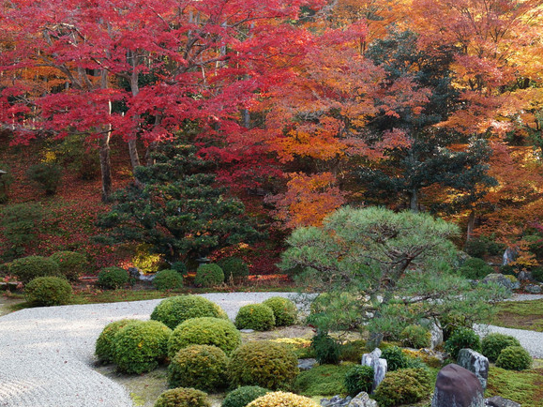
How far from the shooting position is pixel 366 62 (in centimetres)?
1447

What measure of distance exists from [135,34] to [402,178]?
27.7 ft

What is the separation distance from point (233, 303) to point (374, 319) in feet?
19.2

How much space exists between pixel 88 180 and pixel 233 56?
9.48m

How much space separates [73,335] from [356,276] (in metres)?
5.42

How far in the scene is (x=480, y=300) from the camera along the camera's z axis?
7.16 metres

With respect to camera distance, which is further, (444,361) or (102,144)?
(102,144)

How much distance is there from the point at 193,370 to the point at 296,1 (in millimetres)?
10925

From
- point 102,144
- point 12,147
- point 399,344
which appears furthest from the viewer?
point 12,147

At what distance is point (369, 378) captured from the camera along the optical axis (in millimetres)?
6635

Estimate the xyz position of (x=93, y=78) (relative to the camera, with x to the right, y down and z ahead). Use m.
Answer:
(-6.45, -4.56, 19.75)

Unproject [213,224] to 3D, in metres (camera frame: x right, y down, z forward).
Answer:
(-1.55, 0.55, 14.75)

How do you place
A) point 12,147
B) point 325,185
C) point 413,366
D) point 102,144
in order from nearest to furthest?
1. point 413,366
2. point 325,185
3. point 102,144
4. point 12,147

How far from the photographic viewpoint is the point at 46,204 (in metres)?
20.2

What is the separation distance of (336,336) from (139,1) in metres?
10.3

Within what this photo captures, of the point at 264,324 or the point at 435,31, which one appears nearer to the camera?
the point at 264,324

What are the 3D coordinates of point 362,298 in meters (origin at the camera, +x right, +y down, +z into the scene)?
(1.29, 1.33, 7.74)

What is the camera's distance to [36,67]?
19.6 metres

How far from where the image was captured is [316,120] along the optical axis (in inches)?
616

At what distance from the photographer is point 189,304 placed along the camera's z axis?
9.53 meters

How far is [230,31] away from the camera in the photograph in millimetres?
15434

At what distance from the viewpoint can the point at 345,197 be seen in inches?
649

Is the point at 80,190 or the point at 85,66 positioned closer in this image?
the point at 85,66
